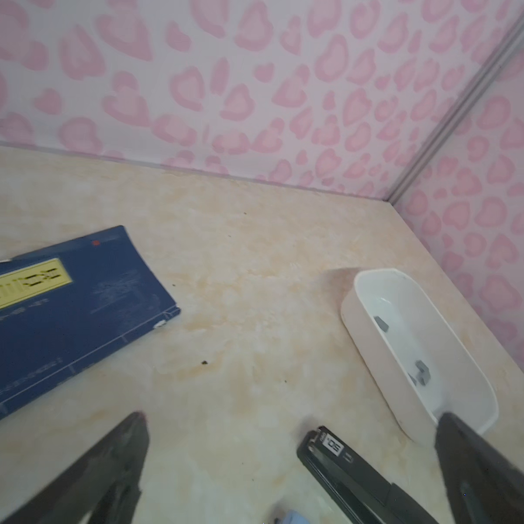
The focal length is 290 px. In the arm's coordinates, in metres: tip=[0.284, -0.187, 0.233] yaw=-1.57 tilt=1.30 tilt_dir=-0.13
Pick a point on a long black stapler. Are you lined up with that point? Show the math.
Long black stapler: pixel (352, 475)
Going straight down, the gripper lands: below the image
Gap right in the image ~ 0.156 m
Gap up in the image ~ 0.038 m
Image right, in the arm's axes = (cos(yaw), sin(yaw)) = (cos(-1.57), sin(-1.57)) = (0.001, -1.000)
Image up, in the arm's axes = (-sin(yaw), cos(yaw)) = (1.000, 0.001)
Move = gap right * image right + gap up * image up = 0.156 * (0.001, -1.000) + 0.038 * (1.000, 0.001) = (0.038, -0.156) m
Goal = tip + move = (0.284, -0.187) + (0.038, -0.156) = (0.322, -0.343) m
Distance to move = sqrt(0.038**2 + (-0.156)**2) = 0.161 m
Lined up (within 0.02 m)? 0.161 >= 0.02, so no
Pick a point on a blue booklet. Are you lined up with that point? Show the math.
Blue booklet: pixel (39, 317)
Going straight down, the gripper lands: below the image
Gap right in the image ~ -0.162 m
Gap up in the image ~ 0.137 m
Image right, in the arm's axes = (cos(yaw), sin(yaw)) = (cos(-1.57), sin(-1.57)) = (0.001, -1.000)
Image up, in the arm's axes = (-sin(yaw), cos(yaw)) = (1.000, 0.001)
Move = gap right * image right + gap up * image up = -0.162 * (0.001, -1.000) + 0.137 * (1.000, 0.001) = (0.137, 0.162) m
Goal = tip + move = (0.284, -0.187) + (0.137, 0.162) = (0.421, -0.025) m
Distance to move = sqrt(0.137**2 + 0.162**2) = 0.212 m
Lined up (within 0.02 m)? 0.212 >= 0.02, so no
